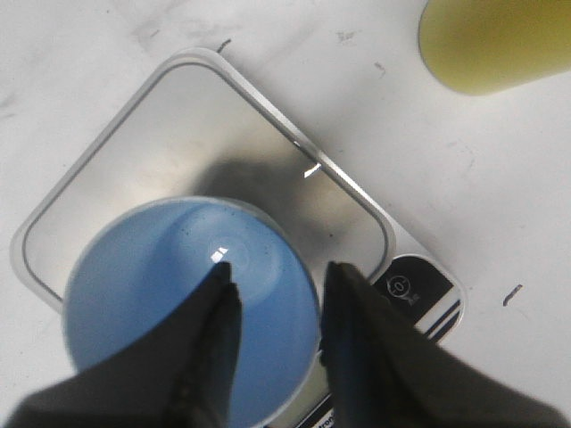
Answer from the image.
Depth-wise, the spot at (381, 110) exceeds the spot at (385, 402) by 0.163 m.
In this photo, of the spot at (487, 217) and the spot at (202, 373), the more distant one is the spot at (487, 217).
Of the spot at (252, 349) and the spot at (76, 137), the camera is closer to the spot at (252, 349).
